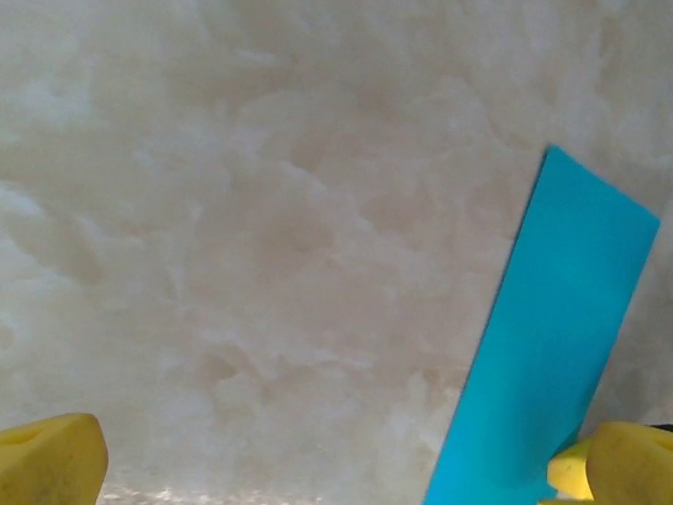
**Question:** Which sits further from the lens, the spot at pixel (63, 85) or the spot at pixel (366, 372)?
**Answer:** The farther one is the spot at pixel (366, 372).

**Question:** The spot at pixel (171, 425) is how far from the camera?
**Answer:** Roughly 0.17 meters from the viewpoint.

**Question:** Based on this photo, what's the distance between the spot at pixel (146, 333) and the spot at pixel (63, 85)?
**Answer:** Roughly 0.08 meters.

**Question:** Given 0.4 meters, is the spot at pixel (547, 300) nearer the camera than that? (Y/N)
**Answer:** Y

